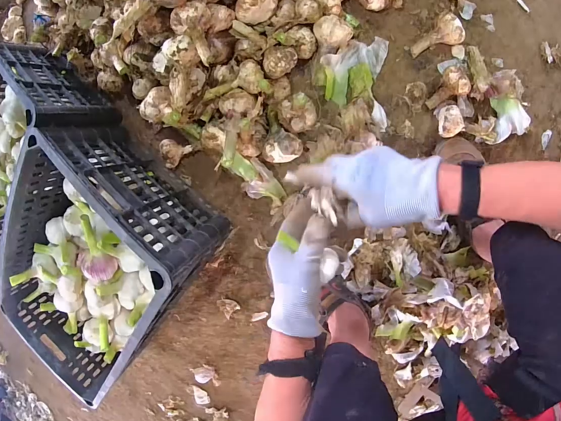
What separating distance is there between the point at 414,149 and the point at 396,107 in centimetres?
7.4

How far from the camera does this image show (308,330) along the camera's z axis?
0.327 m

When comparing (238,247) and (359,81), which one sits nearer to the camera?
(359,81)

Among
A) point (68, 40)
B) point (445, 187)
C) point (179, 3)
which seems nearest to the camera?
point (445, 187)

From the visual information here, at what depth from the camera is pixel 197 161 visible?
1.723 feet

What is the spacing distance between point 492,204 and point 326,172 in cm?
17.7

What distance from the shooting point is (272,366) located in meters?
0.312

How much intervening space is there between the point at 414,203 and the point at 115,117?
1.704ft

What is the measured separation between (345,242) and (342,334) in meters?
0.157

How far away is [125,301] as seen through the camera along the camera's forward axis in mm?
506

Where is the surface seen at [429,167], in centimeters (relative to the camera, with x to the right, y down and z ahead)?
(14.9, -4.2, 28.3)

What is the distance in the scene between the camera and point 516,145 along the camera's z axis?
1.399ft

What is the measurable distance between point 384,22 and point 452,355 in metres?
0.519

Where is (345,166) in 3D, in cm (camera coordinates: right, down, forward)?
(6.7, -4.5, 31.2)

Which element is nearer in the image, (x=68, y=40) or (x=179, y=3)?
(x=179, y=3)

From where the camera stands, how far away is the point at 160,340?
62.8 centimetres

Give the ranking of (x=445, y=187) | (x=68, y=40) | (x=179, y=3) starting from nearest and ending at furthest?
1. (x=445, y=187)
2. (x=179, y=3)
3. (x=68, y=40)

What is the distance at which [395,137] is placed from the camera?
1.500ft

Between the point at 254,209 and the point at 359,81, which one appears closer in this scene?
the point at 359,81

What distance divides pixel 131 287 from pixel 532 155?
76.2 centimetres

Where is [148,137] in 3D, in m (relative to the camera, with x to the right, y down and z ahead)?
(-0.245, -0.131, 0.526)

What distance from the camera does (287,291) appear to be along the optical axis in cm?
32.7

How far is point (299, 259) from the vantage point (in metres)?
0.326
